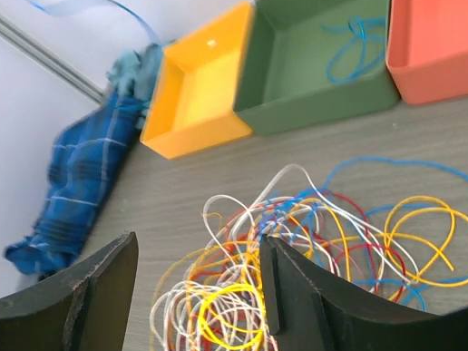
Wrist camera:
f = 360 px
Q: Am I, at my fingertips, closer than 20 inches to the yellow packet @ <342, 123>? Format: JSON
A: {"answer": null}
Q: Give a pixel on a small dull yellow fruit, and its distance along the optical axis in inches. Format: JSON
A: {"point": null, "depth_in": null}
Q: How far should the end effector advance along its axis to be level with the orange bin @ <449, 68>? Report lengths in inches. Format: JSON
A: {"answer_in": 7.8}
